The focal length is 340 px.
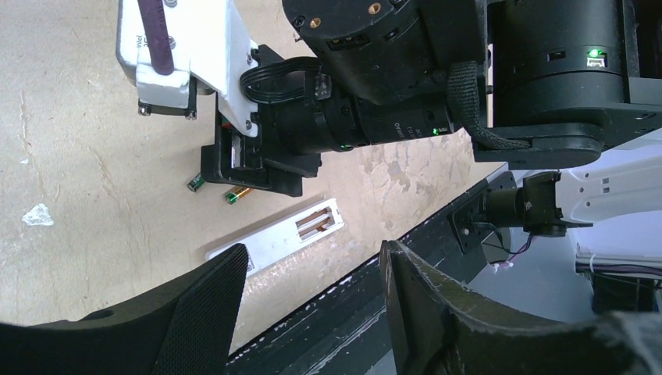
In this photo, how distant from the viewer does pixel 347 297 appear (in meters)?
0.395

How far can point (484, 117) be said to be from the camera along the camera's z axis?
16.0 centimetres

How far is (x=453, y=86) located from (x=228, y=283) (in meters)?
0.120

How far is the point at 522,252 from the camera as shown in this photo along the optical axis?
61.4 cm

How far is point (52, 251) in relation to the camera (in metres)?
0.251

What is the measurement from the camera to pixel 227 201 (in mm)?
326

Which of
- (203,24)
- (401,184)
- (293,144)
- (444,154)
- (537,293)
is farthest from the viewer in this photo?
(537,293)

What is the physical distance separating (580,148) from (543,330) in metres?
0.135

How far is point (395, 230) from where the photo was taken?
453 millimetres

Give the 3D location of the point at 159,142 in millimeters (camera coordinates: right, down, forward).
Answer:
(-158, -43, 299)

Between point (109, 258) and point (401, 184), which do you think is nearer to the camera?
point (109, 258)

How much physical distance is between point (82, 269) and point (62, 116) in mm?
121

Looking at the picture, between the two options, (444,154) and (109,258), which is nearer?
(109,258)

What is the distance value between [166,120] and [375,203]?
0.257 metres

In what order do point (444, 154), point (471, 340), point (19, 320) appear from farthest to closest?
point (444, 154) → point (19, 320) → point (471, 340)

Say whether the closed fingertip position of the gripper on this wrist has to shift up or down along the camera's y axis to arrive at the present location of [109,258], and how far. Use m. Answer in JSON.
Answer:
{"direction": "down", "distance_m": 0.031}

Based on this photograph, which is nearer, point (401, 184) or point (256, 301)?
point (256, 301)

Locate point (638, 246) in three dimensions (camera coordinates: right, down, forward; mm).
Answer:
(621, 115, 680)

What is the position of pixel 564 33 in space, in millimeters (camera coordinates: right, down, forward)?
(100, -69, 145)

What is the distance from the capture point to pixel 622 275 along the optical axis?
27.76 inches

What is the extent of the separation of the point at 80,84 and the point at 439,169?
446mm

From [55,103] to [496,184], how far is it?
0.604 meters

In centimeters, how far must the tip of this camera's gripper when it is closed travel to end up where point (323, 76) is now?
9.7

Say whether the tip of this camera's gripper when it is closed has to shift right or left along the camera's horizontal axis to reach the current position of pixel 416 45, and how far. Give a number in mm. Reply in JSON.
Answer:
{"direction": "right", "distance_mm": 39}

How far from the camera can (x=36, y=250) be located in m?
0.245

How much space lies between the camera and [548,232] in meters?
0.455

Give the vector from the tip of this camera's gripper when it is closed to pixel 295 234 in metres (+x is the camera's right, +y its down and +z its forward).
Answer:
(-0.034, 0.021, 0.196)
